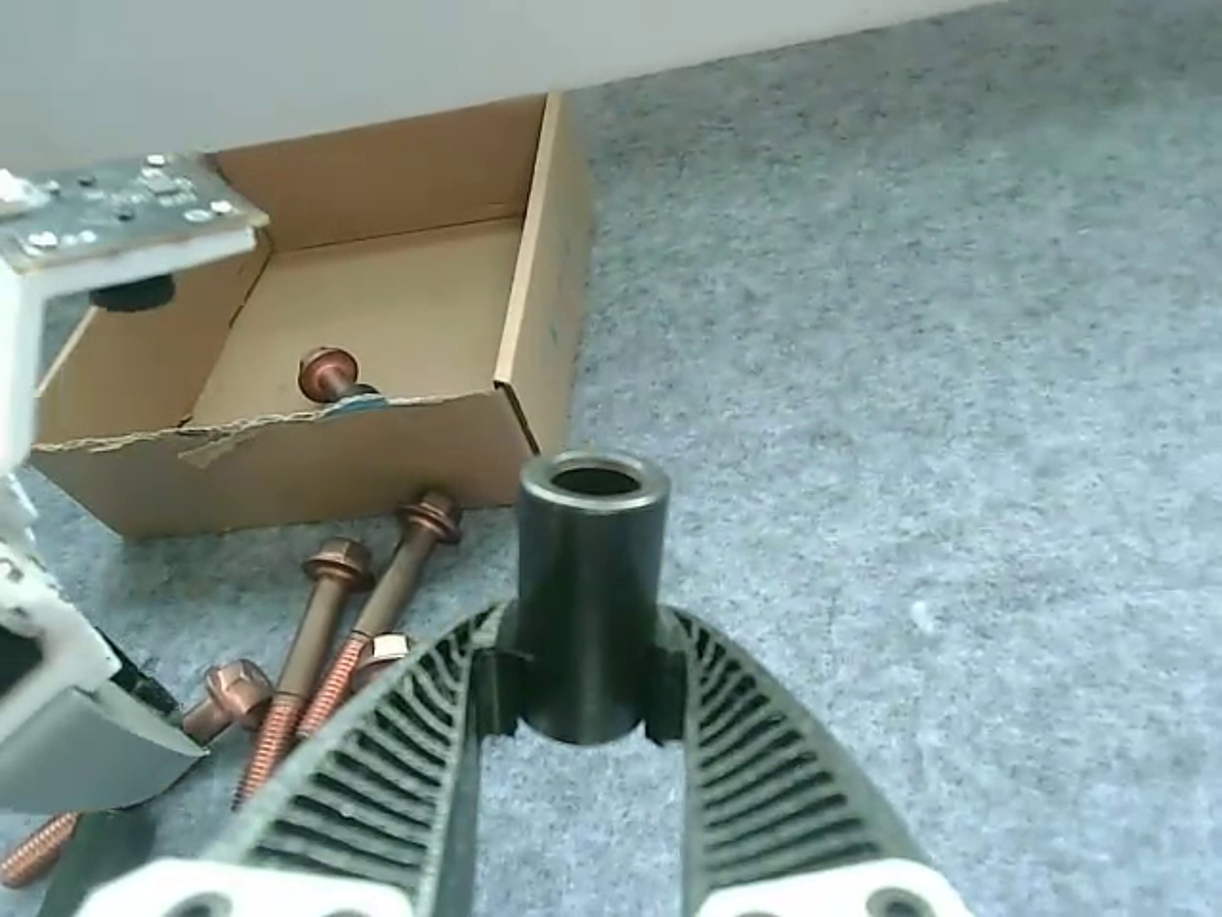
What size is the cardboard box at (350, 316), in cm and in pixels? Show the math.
True size ≈ 16.3 cm
Endpoints: (70, 342), (583, 295)
Size in the image = √((583 − 70)² + (342 − 295)²) = 515 px
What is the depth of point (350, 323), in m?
0.33
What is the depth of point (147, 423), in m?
0.30
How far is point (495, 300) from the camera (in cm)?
32.5
